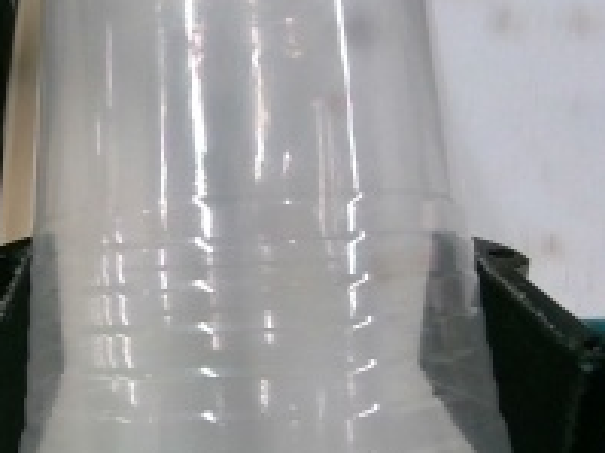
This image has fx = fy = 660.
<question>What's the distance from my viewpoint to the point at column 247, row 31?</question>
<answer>Roughly 8.8cm from the viewpoint.</answer>
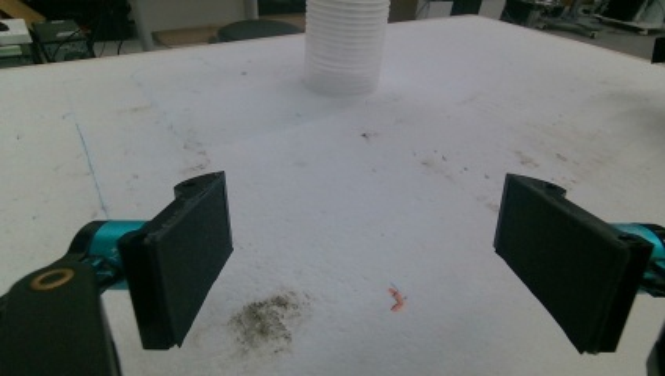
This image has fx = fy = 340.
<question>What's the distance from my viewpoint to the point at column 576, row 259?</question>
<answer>Roughly 7.4cm from the viewpoint.</answer>
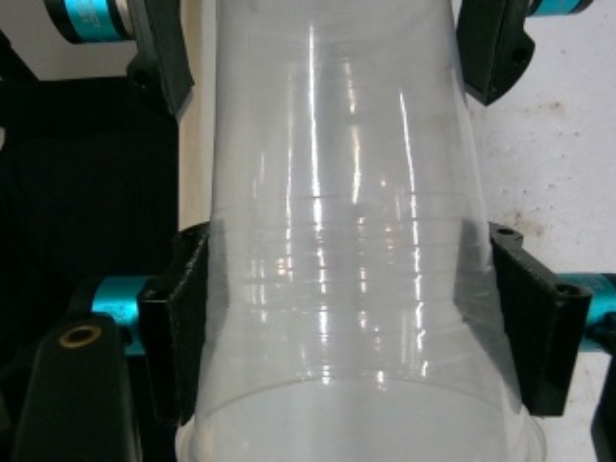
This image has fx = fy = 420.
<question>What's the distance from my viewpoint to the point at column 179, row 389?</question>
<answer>Roughly 7.7cm from the viewpoint.</answer>
